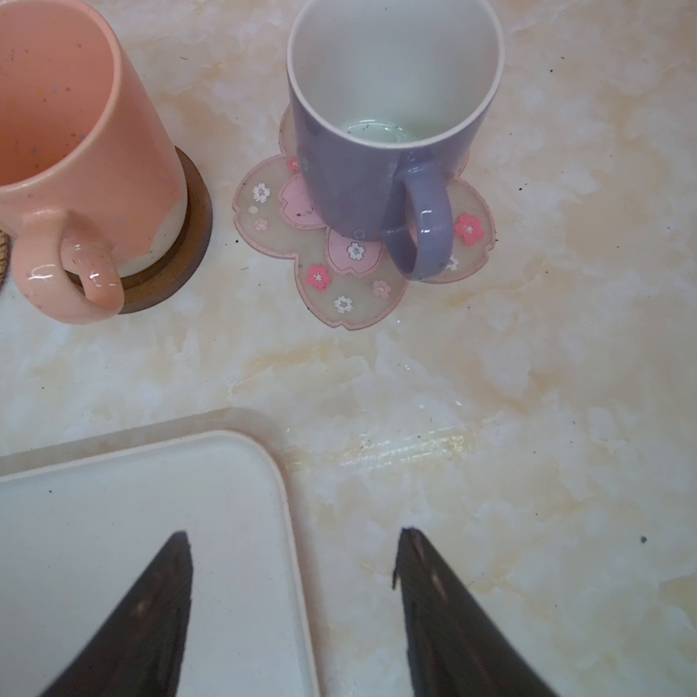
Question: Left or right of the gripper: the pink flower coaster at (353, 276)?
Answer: From what I can see, right.

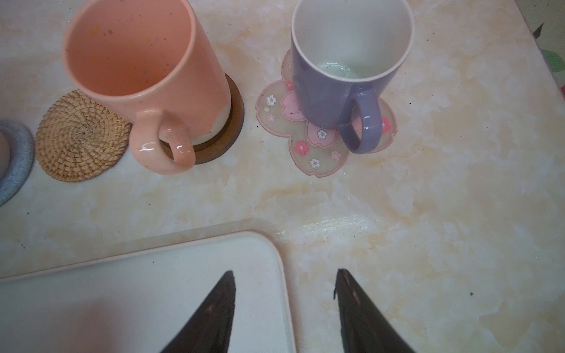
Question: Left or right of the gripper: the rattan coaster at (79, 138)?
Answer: From what I can see, left.

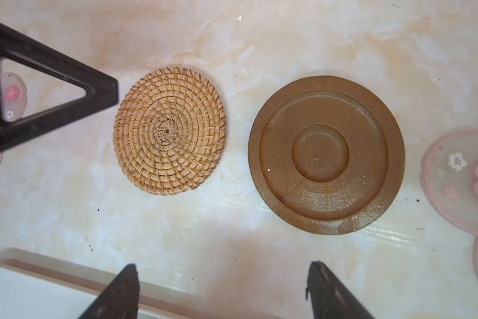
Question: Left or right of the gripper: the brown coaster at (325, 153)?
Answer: From what I can see, right.

